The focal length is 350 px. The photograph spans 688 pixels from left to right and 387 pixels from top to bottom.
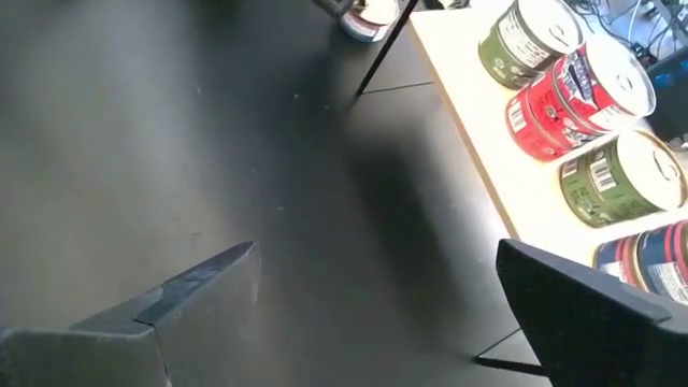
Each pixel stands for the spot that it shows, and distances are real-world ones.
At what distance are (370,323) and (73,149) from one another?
14.59 inches

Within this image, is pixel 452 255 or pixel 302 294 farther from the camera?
pixel 452 255

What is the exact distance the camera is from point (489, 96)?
14.80 inches

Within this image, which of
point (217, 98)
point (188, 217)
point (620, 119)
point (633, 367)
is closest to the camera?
point (633, 367)

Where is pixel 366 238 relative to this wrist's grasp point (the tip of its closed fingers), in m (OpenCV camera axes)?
(0.011, 0.037, 0.325)

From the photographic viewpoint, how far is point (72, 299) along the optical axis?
317 mm

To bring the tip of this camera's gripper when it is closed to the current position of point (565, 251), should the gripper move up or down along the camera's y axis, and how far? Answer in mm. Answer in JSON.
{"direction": "down", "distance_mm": 37}

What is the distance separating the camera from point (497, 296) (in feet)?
1.54

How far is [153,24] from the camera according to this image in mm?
448

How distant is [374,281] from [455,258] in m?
0.12

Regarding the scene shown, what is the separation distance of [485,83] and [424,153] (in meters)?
0.15

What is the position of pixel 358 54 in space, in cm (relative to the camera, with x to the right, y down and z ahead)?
(1.6, -21.7, 54.5)

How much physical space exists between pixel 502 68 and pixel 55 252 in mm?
487

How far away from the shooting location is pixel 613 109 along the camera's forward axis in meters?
0.29

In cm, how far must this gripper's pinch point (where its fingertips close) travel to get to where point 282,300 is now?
29.5

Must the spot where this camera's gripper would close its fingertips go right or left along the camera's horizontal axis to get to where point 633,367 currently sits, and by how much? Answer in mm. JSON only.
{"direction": "right", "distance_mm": 40}

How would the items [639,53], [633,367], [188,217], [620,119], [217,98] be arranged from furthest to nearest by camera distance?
1. [639,53]
2. [217,98]
3. [188,217]
4. [620,119]
5. [633,367]

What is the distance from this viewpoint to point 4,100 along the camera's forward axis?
359 millimetres

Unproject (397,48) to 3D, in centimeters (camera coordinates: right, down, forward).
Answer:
(8.1, -24.0, 57.9)

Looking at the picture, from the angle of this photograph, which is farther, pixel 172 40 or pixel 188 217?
pixel 172 40

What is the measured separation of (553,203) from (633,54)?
3.01 meters

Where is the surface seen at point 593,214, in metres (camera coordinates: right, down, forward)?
(0.245, 0.021, 0.345)

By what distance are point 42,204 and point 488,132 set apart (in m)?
0.45

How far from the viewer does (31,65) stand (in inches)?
15.02

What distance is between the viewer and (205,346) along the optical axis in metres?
0.07

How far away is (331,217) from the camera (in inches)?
16.90
